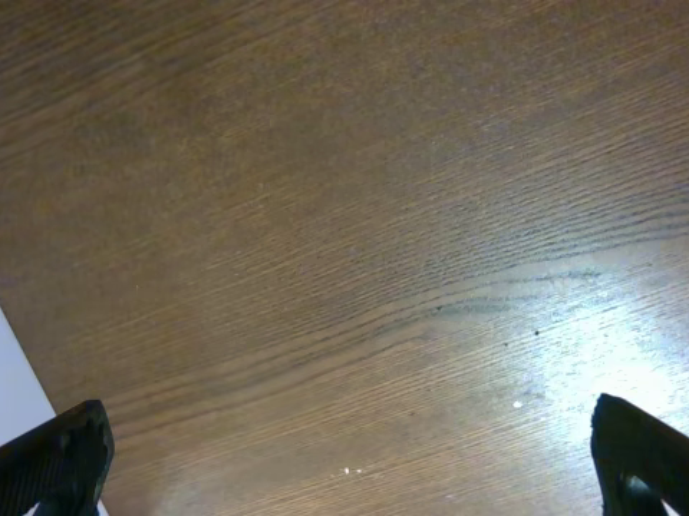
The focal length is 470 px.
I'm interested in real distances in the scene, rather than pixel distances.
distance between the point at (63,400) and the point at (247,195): 0.162m
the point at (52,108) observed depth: 0.217m
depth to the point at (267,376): 0.260m
